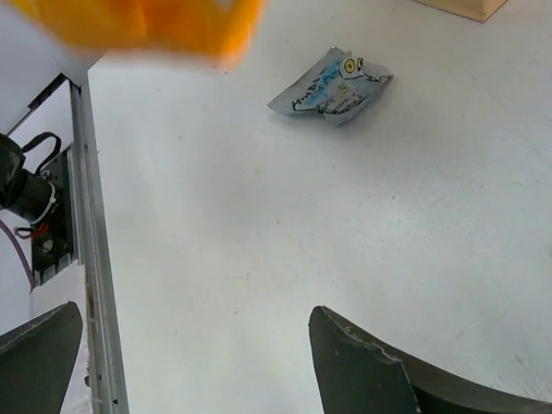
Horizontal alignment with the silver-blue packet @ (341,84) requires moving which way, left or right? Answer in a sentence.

With respect to the fingers, the silver-blue packet @ (341,84) is located on the right.

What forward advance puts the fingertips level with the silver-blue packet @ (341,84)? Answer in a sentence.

The axial distance from the jaws to the silver-blue packet @ (341,84) is 292 millimetres.

